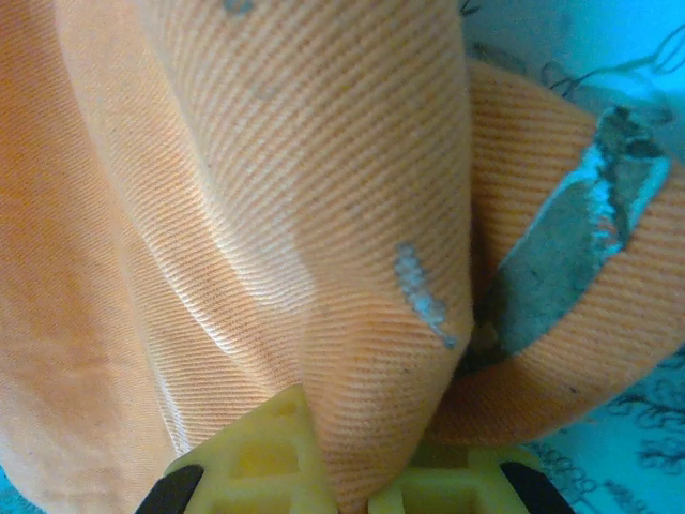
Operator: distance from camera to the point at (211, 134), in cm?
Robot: 6.3 centimetres.
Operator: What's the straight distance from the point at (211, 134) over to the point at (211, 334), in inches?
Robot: 2.4 inches.
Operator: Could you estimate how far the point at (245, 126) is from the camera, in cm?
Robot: 5.8 centimetres.
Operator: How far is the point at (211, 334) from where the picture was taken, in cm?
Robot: 10.7 centimetres.
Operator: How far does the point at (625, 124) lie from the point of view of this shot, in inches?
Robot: 2.0 inches.
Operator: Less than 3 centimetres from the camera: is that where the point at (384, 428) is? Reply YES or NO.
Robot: NO.
